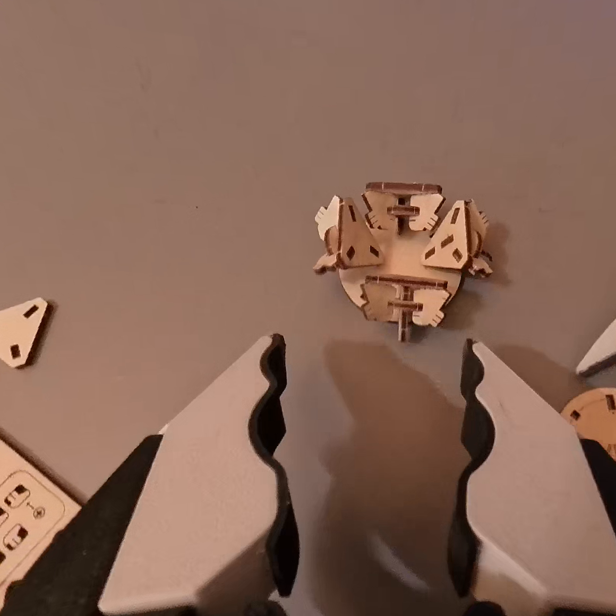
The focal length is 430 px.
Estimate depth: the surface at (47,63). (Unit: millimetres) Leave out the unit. 270
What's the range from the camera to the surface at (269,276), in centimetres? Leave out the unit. 19.6
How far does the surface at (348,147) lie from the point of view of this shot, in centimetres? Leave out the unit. 22.7
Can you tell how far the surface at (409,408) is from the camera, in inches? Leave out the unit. 6.3
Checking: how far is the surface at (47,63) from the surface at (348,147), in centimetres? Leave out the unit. 16.0
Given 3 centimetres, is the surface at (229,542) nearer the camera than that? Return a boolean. False
